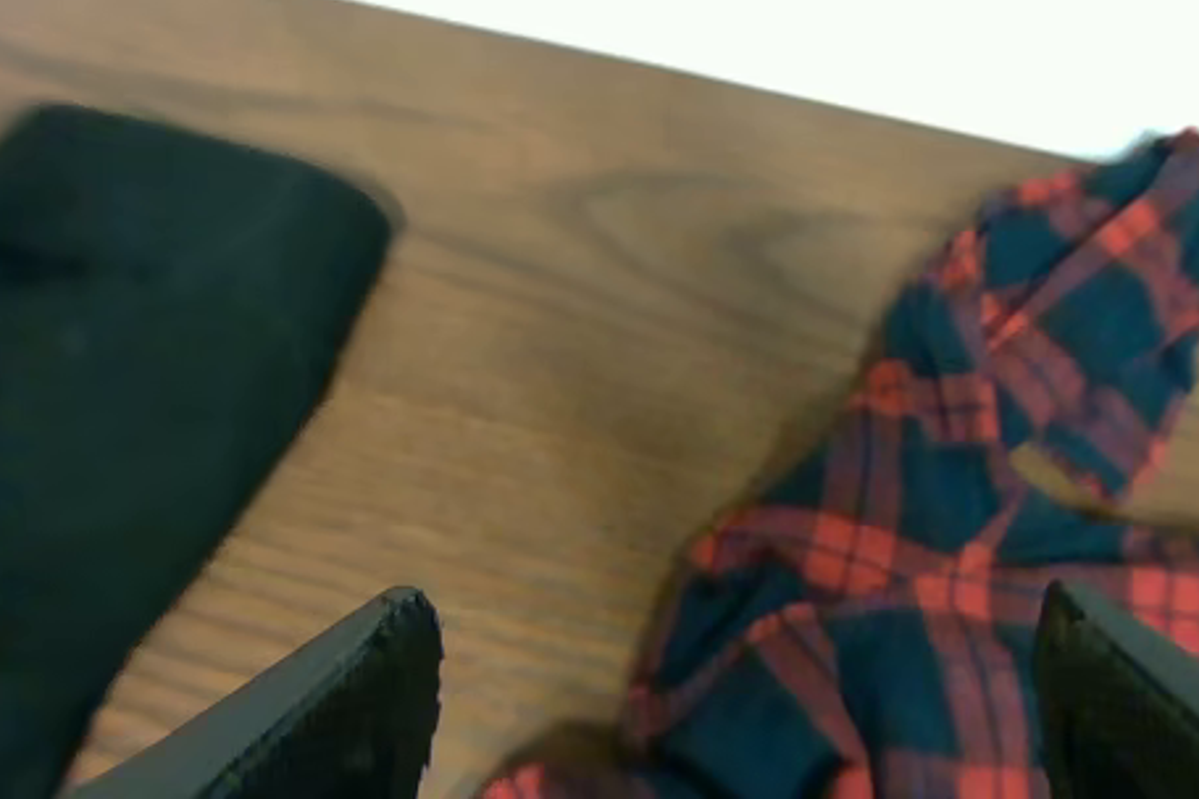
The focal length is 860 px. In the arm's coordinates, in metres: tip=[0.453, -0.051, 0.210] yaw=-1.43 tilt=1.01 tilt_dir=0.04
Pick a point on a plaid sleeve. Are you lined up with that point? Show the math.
Plaid sleeve: pixel (1068, 314)
Spot straight below the gripper: (607, 768)
Error right in the image ≈ 0.174 m
Error up in the image ≈ 0.168 m
Image right, in the arm's axes = (cos(yaw), sin(yaw)) = (cos(-1.43), sin(-1.43)) = (0.140, -0.990)
Image up, in the arm's axes = (-sin(yaw), cos(yaw)) = (0.990, 0.140)
Move = error right × image right + error up × image up = 0.174 × (0.140, -0.990) + 0.168 × (0.990, 0.140) = (0.191, -0.149) m
Goal = tip + move = (0.453, -0.051) + (0.191, -0.149) = (0.644, -0.200) m
Length of the move = √(0.191² + (-0.149)²) = 0.242 m
Lined up (within 0.02 m)? 0.242 ≥ 0.02, so no
